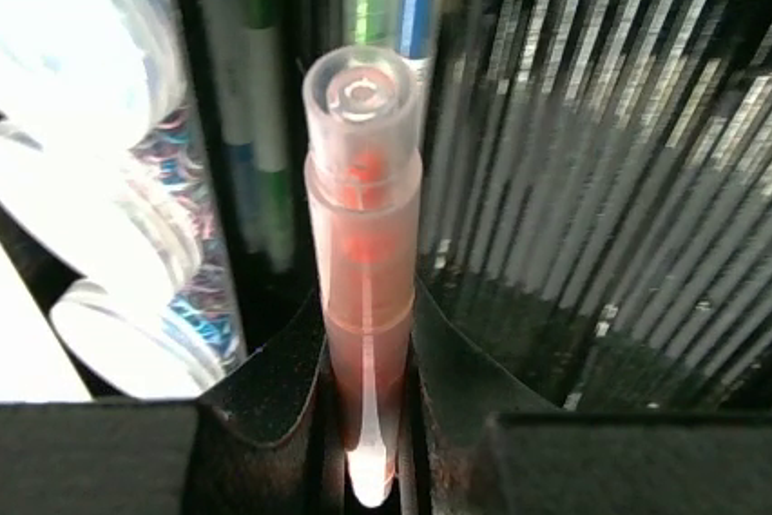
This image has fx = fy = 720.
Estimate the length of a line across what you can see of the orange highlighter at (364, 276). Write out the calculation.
True size ≈ 1.3 cm
Endpoints: (320, 277), (414, 275)
Apparent size = √((414 - 320)² + (277 - 275)²) = 94 px
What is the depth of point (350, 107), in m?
0.081
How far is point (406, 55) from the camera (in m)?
0.146
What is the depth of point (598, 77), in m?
0.137
